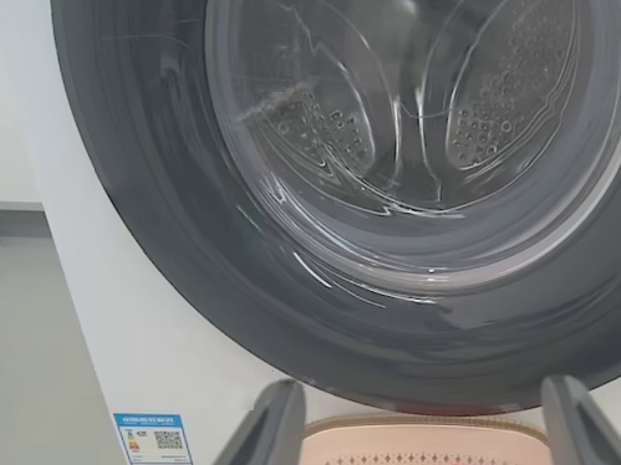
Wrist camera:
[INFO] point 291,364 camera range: 0.487 meters
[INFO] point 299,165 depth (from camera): 0.508 meters
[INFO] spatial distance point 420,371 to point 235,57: 0.263 meters
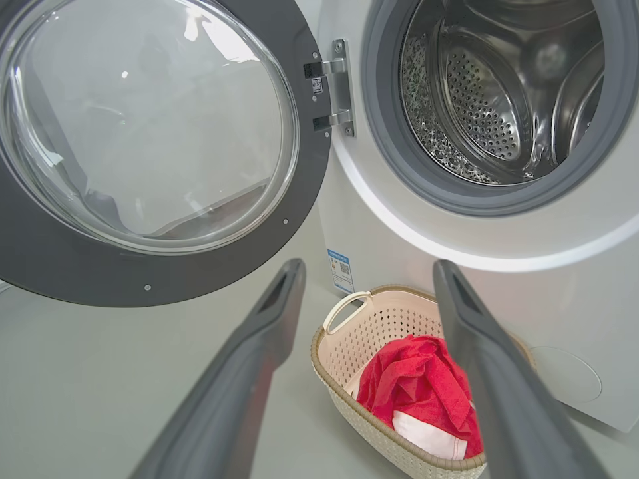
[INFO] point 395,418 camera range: 0.381 meters
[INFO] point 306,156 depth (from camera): 0.453 meters
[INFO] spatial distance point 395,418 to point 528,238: 0.267 meters
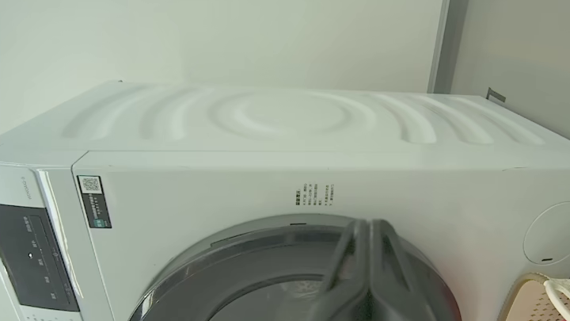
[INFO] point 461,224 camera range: 0.352 meters
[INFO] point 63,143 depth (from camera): 0.382 meters
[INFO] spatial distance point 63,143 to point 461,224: 0.372 meters
